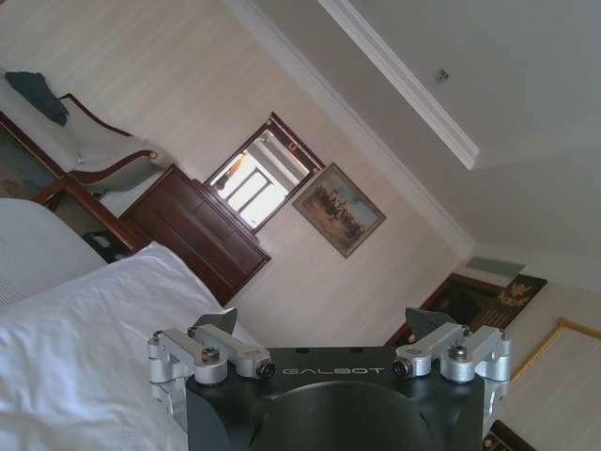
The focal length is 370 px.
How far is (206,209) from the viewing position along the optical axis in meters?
3.16

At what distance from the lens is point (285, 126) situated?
3588 millimetres

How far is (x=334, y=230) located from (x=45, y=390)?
330.5cm

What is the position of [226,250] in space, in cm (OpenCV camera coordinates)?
(-65.7, 16.2, 319.9)

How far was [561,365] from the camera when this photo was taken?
7.326 ft

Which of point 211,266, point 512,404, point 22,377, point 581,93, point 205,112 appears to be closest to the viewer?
point 22,377

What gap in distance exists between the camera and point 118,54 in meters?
3.40

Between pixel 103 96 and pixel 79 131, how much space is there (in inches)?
16.41

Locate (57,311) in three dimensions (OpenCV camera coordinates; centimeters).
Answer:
(-49.3, 16.0, 73.8)

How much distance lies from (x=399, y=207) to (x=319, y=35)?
1.83 meters

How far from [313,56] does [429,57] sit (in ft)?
4.21

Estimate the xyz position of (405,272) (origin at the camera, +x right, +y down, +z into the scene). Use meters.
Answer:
(1.080, 0.427, 3.916)

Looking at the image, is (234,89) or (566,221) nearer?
(566,221)

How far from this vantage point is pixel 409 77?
9.016 feet

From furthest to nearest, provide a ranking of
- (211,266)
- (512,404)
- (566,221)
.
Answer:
1. (211,266)
2. (566,221)
3. (512,404)

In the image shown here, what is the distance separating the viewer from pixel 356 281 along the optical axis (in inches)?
151.39

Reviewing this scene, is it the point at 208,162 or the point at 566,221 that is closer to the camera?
the point at 566,221

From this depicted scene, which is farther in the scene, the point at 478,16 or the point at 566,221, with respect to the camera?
the point at 566,221

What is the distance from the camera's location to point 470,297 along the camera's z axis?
365.0 centimetres

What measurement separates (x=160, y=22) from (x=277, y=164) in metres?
1.72

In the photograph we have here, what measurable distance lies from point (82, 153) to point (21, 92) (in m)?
0.74

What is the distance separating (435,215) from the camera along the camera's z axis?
3.94 meters

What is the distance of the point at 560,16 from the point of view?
1661 millimetres
